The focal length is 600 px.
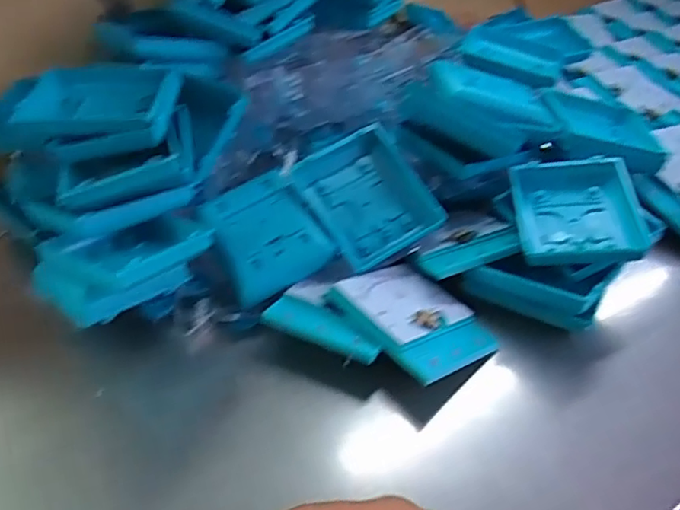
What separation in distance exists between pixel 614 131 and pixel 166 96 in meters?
0.46

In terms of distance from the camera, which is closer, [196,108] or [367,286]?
[367,286]

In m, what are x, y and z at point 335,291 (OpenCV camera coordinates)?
(-0.004, 0.029, 0.485)

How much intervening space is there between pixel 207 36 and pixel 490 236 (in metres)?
0.35

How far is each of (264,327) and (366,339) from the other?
0.09 m

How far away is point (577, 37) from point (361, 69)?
31.0 cm

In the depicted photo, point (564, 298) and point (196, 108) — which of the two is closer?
point (564, 298)

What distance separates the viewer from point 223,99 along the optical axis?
572 mm

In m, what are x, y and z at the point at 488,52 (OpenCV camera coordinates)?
(0.181, -0.248, 0.730)

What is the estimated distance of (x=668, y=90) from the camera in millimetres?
794

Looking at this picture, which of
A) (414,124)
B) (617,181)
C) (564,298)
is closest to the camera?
(564,298)

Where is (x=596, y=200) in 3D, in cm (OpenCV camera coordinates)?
(22.8, -4.8, 53.1)

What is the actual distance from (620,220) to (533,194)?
7.7cm

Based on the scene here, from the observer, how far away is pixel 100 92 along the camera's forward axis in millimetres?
542

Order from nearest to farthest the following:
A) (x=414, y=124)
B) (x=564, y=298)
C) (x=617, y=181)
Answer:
(x=564, y=298)
(x=617, y=181)
(x=414, y=124)

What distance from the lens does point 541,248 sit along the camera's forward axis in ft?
1.67

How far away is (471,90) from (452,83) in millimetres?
19

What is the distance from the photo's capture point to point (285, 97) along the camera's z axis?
653 millimetres

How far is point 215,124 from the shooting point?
0.56m

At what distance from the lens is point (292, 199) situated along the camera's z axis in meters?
0.53

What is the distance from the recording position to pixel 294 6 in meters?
0.64

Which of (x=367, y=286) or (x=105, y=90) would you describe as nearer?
(x=367, y=286)

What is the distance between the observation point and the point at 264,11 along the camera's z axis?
617 millimetres
